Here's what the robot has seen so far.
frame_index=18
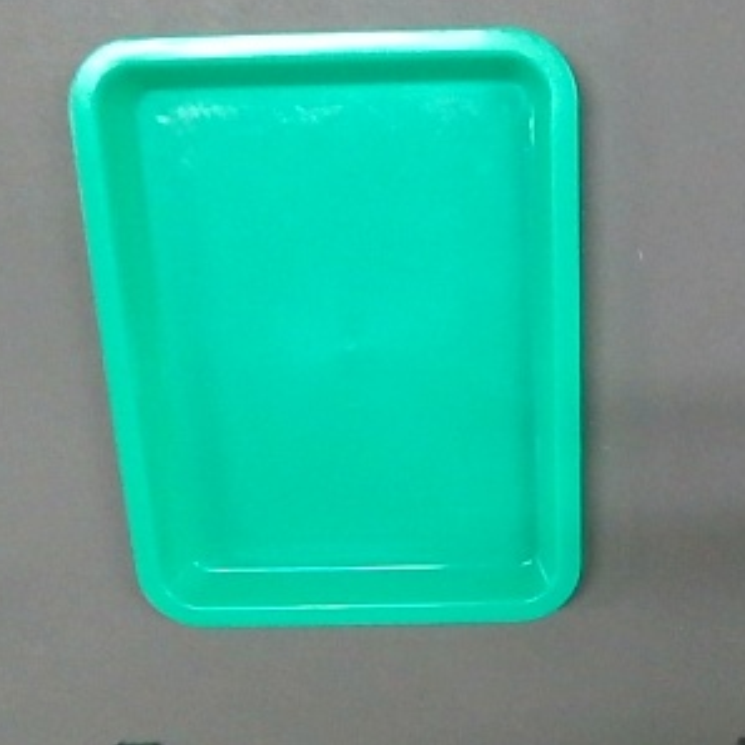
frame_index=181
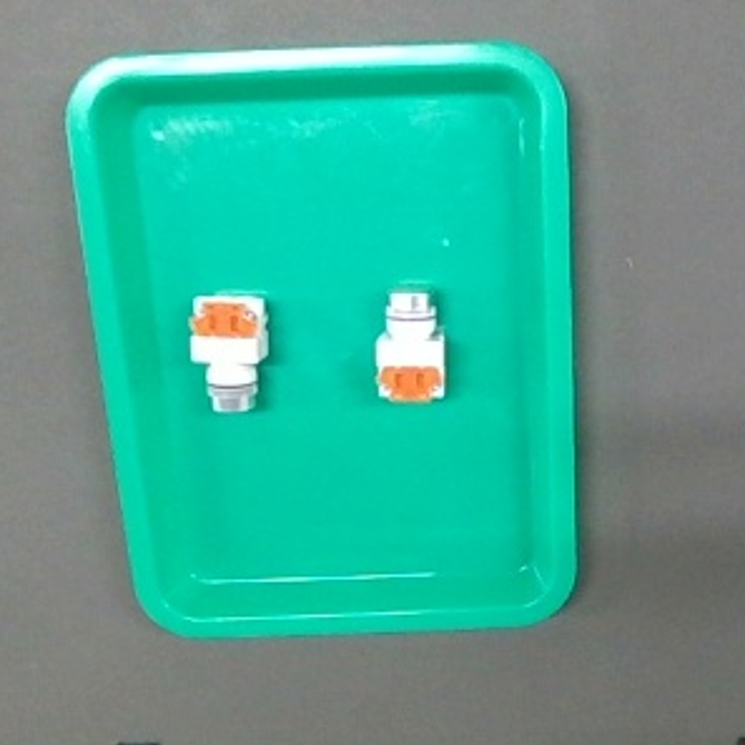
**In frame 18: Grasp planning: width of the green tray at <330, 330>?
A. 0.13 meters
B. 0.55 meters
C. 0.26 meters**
C.

